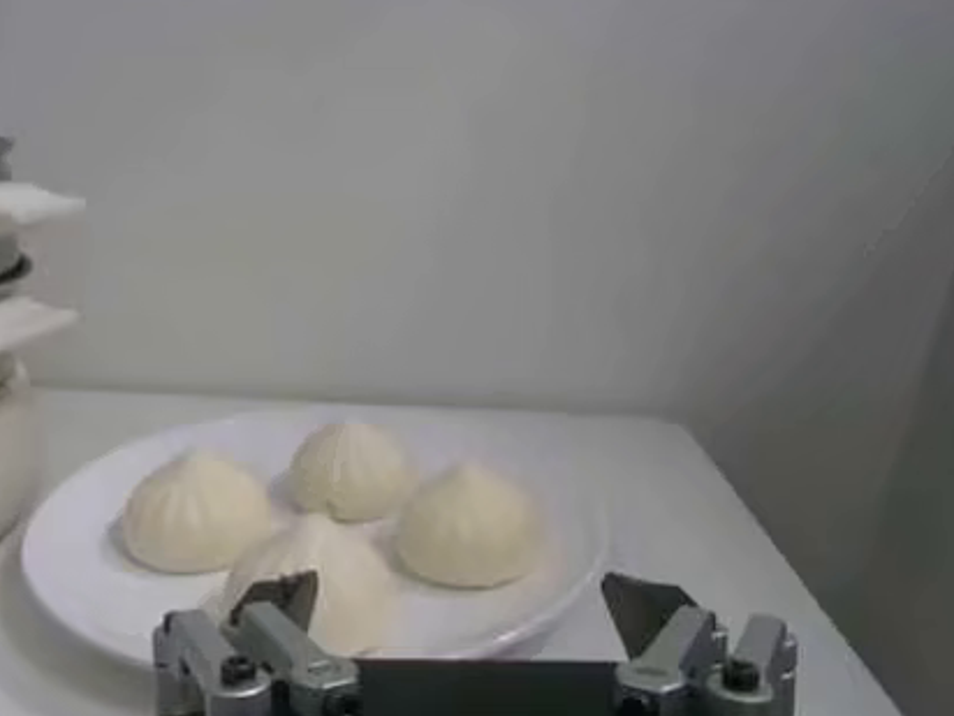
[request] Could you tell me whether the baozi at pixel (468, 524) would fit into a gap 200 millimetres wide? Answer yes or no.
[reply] yes
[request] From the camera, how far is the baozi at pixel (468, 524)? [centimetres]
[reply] 38.4 centimetres
